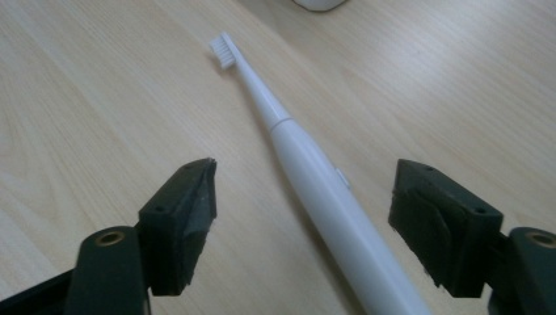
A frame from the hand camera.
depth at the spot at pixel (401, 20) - 240 mm
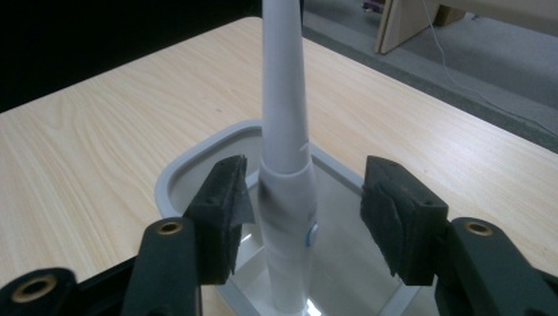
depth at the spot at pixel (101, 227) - 245 mm
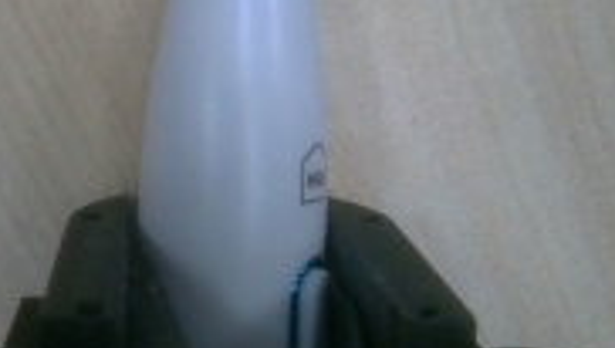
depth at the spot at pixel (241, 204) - 81 mm
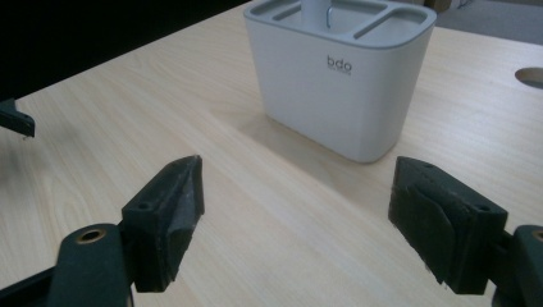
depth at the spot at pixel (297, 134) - 289 mm
